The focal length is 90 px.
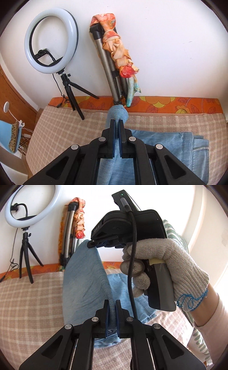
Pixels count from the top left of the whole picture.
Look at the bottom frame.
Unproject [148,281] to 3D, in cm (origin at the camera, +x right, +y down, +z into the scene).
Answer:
(4.8, 0.3, 11.3)

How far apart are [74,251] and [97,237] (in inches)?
11.34

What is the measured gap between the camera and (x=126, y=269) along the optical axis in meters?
0.127

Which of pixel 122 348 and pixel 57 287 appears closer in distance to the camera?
pixel 122 348

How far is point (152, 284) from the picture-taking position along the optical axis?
11.0 cm

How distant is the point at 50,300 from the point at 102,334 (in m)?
0.287

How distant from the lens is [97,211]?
0.332m

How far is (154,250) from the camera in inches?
3.54

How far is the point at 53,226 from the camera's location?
28.3 cm

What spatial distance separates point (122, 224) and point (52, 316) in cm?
30.6

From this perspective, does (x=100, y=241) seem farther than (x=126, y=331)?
Yes

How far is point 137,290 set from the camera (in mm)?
125

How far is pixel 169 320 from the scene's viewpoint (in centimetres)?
33.6

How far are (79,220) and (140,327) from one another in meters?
0.395

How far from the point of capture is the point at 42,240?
0.969ft

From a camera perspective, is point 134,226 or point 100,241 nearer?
point 134,226

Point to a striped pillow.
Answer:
(175,234)

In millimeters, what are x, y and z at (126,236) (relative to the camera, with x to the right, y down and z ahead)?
(19, -60, 114)

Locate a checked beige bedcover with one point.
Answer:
[28, 301]
